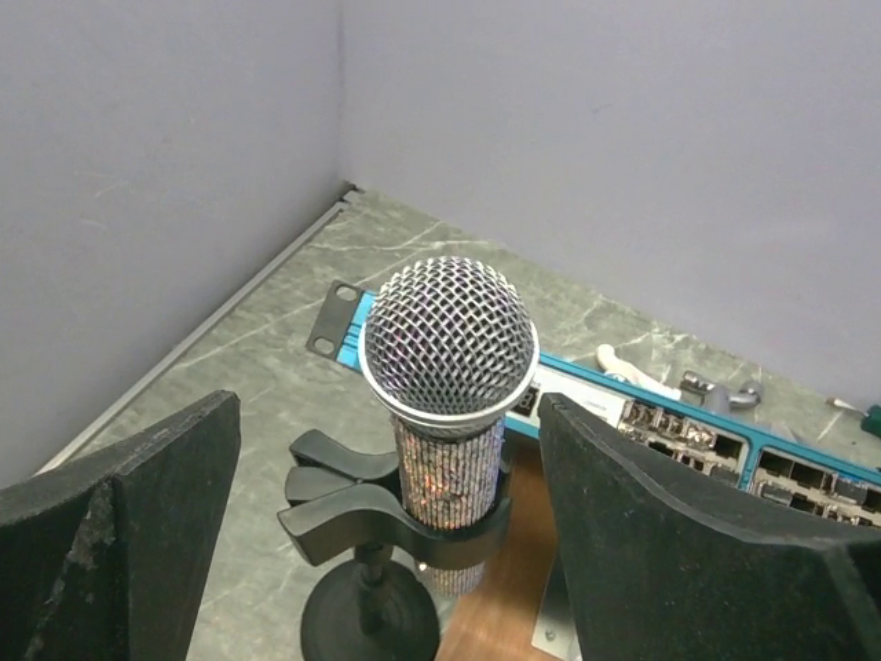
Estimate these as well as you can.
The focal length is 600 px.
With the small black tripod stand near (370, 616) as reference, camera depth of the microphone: closer.
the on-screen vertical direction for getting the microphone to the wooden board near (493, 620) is down
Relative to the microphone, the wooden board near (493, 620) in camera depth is farther.
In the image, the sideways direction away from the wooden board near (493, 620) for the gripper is left.
